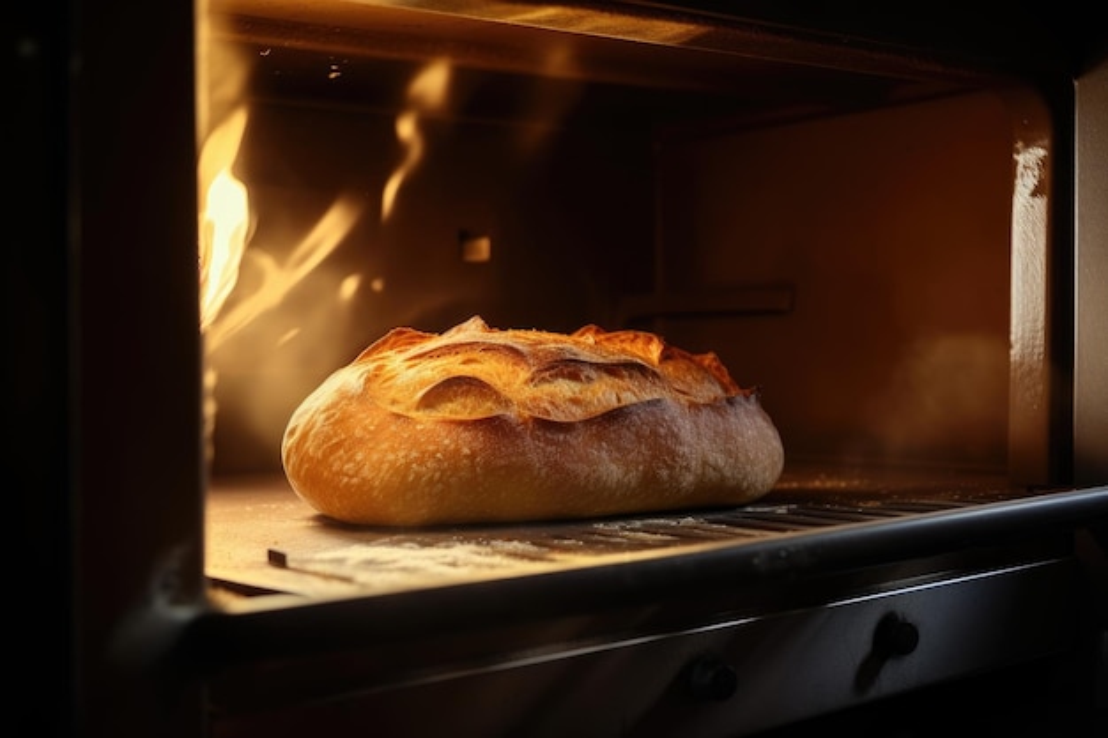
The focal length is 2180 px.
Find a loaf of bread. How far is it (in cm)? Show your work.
Location: (526, 430)
Endpoints: (285, 434), (774, 427)
Size in the image = √((774 − 285)² + (434 − 427)²) = 489 px
True size ≈ 27.0 cm
Depth = focal length × true size / size in the image = 2180 × 27.0 / 489 = 120.4 cm
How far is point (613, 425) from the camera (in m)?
1.21
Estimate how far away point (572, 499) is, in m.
1.19
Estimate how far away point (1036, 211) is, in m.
1.34
